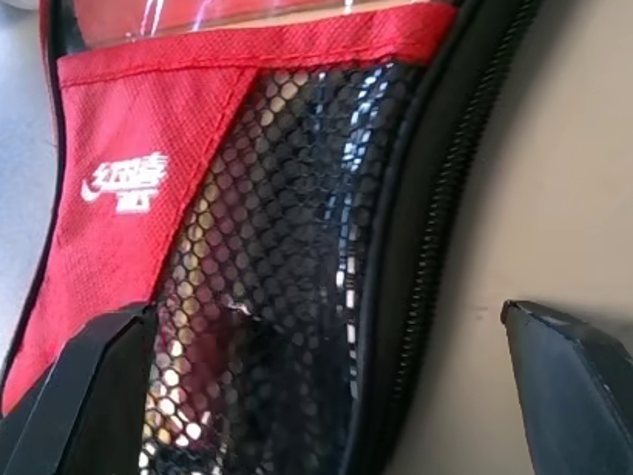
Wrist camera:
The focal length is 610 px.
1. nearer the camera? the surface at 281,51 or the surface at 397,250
The surface at 397,250.
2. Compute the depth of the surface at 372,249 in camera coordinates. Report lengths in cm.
~12.3 cm.
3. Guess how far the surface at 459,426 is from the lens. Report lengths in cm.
~13.2 cm.
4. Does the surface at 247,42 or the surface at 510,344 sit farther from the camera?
The surface at 247,42.
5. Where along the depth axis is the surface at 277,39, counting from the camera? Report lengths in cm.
~14.9 cm.
